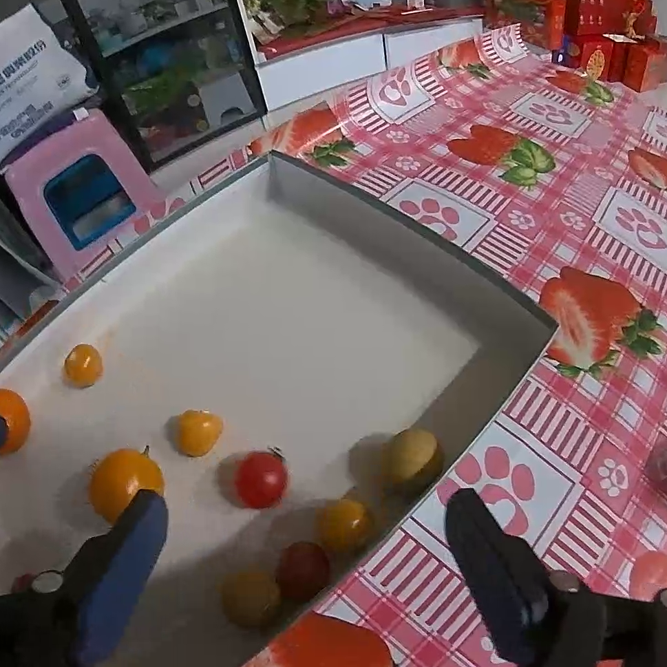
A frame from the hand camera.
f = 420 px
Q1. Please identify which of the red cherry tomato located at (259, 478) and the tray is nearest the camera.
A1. red cherry tomato

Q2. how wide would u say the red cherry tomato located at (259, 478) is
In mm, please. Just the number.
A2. 23

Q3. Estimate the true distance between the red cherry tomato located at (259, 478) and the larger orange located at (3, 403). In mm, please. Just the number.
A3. 159

